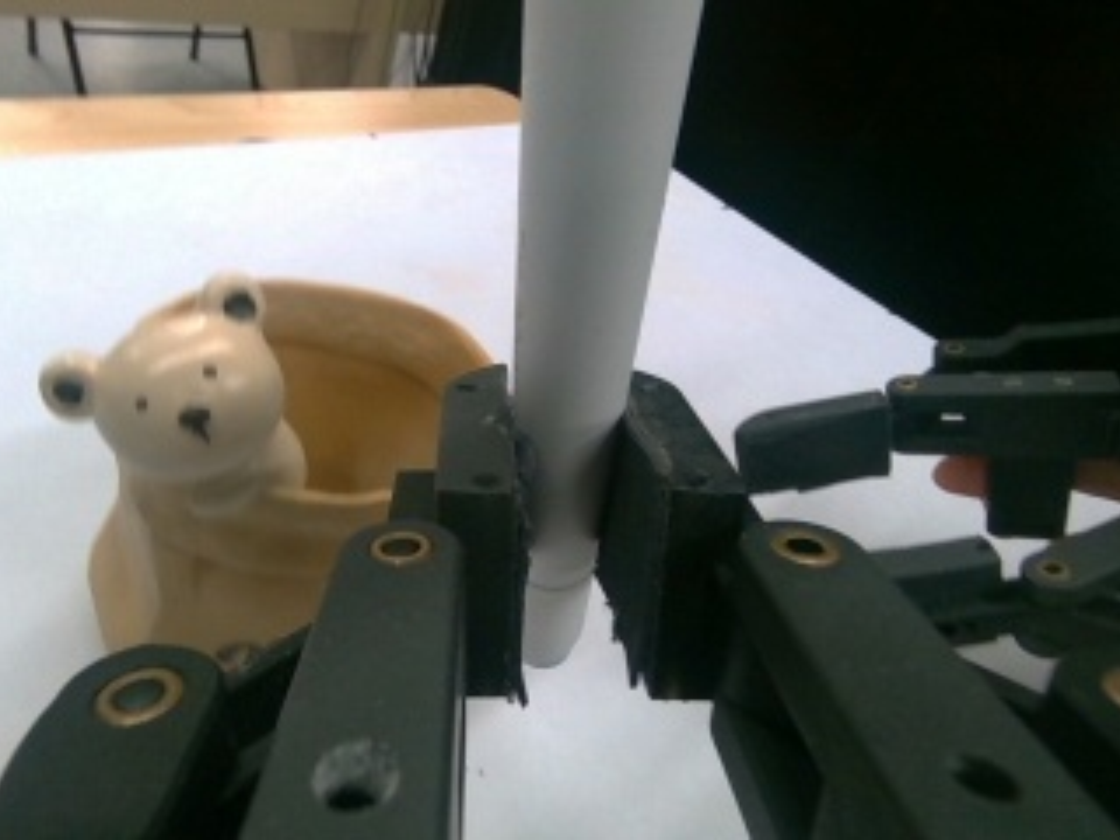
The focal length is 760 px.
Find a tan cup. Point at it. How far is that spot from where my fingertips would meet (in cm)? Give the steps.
Where the fingertips would meet: at (543, 433), depth ≈ 11.2 cm
Tan cup: at (264, 509), depth ≈ 12.8 cm
Forward = object depth − fingertip depth = 12.8 − 11.2 = 1.6 cm
Right of the fingertips ≈ -4.5 cm
Down from the fingertips ≈ 1.3 cm
Total distance = √(forward² + right² + down²) = √(1.6² + (-4.5)² + 1.3²) = 4.9 cm
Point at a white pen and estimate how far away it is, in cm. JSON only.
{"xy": [600, 264], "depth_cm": 7.9}
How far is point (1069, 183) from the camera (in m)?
0.746
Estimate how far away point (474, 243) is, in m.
0.371
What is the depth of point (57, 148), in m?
0.373
